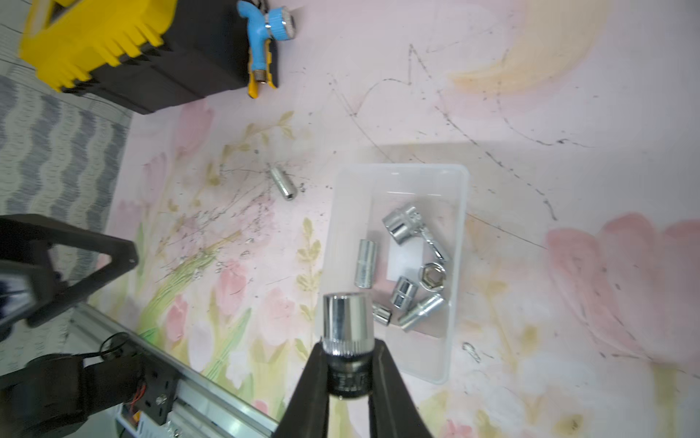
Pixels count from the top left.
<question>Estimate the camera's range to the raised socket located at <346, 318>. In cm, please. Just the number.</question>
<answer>7.7</answer>
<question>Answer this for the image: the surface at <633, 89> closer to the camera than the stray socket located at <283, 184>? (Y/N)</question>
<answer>Y.</answer>
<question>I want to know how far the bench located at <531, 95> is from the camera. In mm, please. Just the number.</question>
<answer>234</answer>
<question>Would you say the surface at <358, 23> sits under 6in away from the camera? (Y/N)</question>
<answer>N.</answer>
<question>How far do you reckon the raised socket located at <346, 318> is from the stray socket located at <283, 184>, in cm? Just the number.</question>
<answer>27.6</answer>
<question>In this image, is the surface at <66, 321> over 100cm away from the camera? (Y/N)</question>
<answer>N.</answer>
